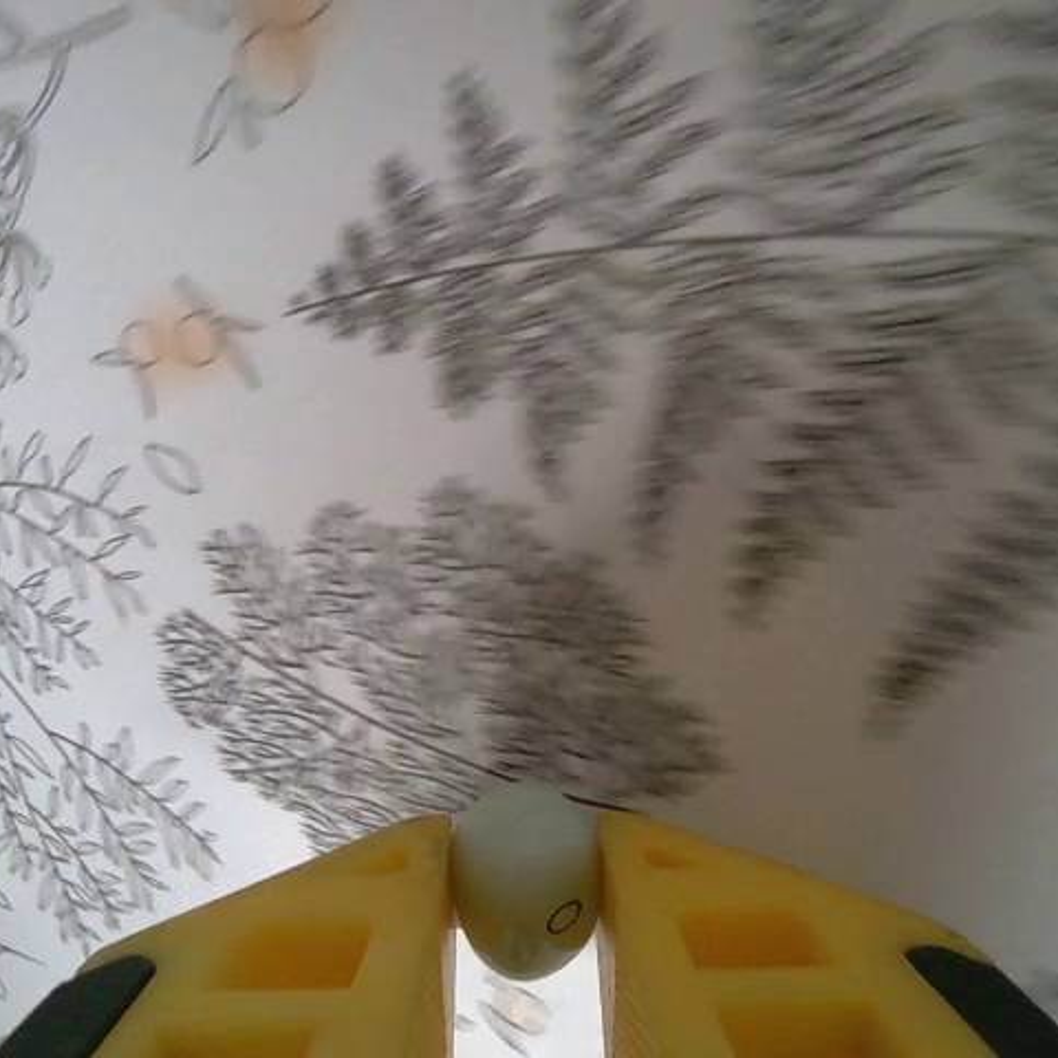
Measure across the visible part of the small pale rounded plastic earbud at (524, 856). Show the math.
Actual span ≈ 1.9 cm
Endpoints: (520, 786), (533, 980)
Span in pixels = √((533 − 520)² + (980 − 786)²) = 194 px
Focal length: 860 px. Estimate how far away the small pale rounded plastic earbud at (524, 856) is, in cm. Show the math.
Depth = focal length × actual span ÷ span in pixels = 860 × 1.9 ÷ 194 = 8.4 cm
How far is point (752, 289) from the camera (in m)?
0.088
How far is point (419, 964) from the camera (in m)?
0.063
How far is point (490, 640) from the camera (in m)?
0.105
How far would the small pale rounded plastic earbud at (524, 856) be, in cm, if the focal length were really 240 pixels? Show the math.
Depth = focal length × actual span ÷ span in pixels = 240 × 1.9 ÷ 194 = 2.4 cm
